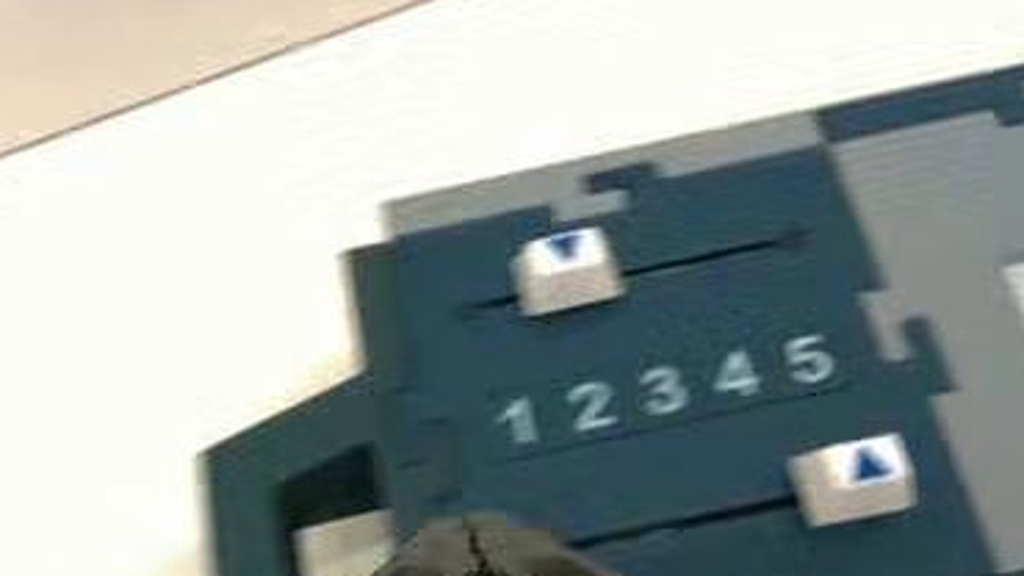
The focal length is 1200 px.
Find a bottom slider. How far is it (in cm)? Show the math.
Location: (856, 477)
Opposite edges: (798, 495), (911, 467)
Apparent size = sqrt((911 - 798)^2 + (495 - 467)^2) = 116 px
Real size: about 2.0 cm
Depth = focal length * real size / apparent size = 1200 * 2.0 / 116 = 20.7 cm
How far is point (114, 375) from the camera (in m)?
0.36
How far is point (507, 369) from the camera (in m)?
0.25
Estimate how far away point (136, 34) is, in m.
0.38
